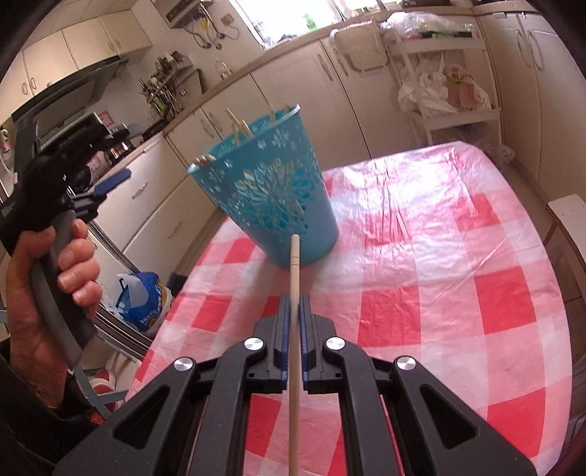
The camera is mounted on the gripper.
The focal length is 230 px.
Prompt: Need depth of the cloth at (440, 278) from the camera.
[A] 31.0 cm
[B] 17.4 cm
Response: [B]

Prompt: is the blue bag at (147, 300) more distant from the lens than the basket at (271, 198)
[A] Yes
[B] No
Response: [A]

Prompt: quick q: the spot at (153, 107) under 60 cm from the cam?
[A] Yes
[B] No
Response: [B]

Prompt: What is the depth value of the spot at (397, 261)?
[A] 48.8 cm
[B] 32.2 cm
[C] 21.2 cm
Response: [C]

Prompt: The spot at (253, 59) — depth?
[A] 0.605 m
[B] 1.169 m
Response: [B]

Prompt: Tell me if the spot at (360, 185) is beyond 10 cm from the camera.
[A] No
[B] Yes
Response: [B]

